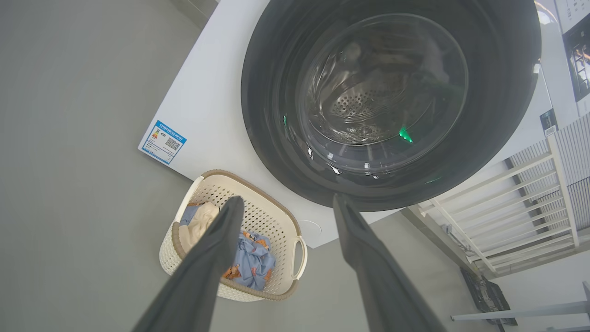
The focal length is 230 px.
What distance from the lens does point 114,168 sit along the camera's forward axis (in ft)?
1.543

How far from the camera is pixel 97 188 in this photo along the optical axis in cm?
43.0

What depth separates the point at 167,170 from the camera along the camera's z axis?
1.825ft

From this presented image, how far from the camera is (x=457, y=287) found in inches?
63.00

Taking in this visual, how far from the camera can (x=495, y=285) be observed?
184.2 centimetres

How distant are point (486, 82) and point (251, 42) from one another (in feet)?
1.238

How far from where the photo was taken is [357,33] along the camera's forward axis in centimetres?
34.7

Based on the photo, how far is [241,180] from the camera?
53.3 centimetres

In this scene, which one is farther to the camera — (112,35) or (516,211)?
(516,211)

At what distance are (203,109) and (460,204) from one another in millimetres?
1746

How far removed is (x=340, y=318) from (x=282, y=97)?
69.9cm

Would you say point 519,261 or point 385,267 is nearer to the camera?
point 385,267

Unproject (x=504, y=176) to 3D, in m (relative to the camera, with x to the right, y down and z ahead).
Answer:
(1.261, 0.098, 1.322)

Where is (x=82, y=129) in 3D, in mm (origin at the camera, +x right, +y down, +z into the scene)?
(-444, -66, 464)

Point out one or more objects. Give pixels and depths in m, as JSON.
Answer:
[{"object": "white slatted rack", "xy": [506, 192], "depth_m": 1.362}]

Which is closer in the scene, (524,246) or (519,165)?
(519,165)

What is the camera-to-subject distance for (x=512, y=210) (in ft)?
4.896

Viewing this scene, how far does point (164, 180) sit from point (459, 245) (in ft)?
7.030
